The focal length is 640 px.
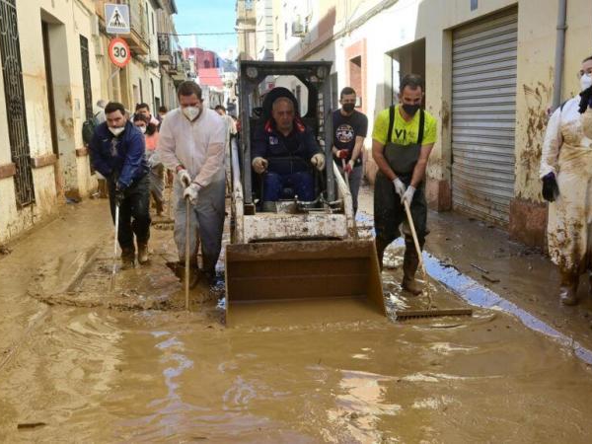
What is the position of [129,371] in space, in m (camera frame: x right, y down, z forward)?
(-1.04, 0.93, 4.01)

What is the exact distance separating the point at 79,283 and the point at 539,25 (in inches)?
219

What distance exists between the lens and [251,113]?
6.36m

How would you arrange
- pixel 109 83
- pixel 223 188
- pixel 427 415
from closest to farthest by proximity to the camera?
1. pixel 427 415
2. pixel 223 188
3. pixel 109 83

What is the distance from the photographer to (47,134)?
10.4m

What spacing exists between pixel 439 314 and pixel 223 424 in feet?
7.28

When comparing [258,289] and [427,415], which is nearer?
[427,415]

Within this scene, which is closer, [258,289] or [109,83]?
[258,289]

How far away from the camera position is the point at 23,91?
9154 millimetres

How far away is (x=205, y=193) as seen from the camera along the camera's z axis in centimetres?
593

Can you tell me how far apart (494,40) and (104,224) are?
6120 mm

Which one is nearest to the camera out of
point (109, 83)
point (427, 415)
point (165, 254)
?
point (427, 415)

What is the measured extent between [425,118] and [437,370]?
2.45 m

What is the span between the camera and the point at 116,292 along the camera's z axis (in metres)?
5.89

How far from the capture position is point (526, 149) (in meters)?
7.35

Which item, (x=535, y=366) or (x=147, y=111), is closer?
(x=535, y=366)

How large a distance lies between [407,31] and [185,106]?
6607mm

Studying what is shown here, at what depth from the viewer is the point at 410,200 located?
5589 mm

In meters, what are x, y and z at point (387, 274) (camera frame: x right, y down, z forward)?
(0.92, 0.53, 6.43)

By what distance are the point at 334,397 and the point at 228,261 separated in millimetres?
1791

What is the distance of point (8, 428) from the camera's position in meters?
3.28

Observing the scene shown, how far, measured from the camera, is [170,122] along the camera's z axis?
594 cm

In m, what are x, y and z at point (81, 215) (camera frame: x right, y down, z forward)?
(-3.52, -0.11, 10.55)
